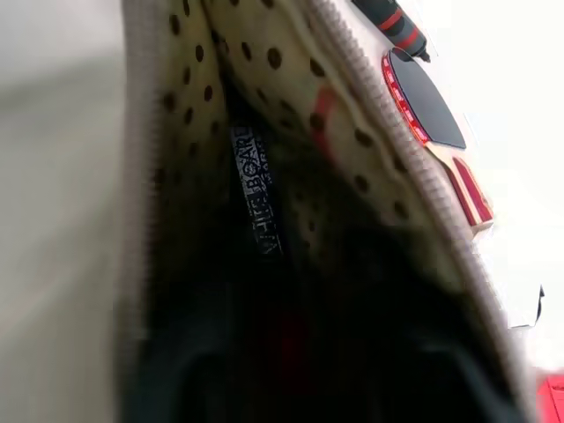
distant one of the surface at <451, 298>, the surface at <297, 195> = The surface at <297, 195>
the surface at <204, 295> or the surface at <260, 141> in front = The surface at <204, 295>
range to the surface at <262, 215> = 10.6 centimetres
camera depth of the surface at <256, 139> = 10.7 centimetres
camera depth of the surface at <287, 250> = 10.3 centimetres
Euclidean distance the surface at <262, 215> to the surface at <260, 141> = 2.3 centimetres
